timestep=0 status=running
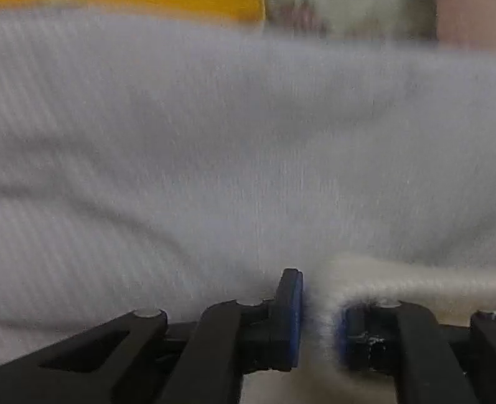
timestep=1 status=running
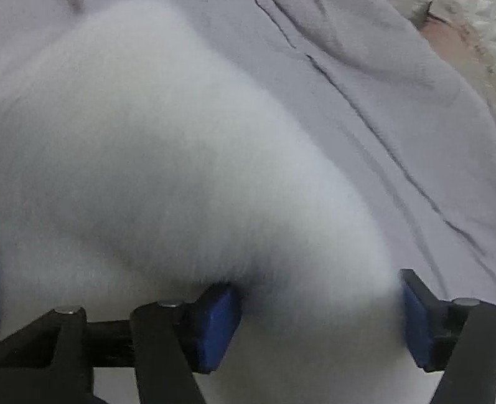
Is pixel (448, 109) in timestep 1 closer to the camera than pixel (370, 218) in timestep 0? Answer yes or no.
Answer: no
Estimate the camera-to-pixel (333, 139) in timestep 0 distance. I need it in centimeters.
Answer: 19 cm
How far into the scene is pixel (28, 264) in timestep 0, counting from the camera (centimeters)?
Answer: 16 cm
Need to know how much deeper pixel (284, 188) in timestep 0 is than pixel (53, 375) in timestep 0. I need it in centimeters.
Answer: 11 cm
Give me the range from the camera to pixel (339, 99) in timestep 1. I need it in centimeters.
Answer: 65 cm
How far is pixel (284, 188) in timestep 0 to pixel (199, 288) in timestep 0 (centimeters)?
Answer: 5 cm
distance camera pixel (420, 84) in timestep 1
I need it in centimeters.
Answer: 71 cm
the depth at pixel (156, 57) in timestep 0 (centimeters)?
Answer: 18 cm
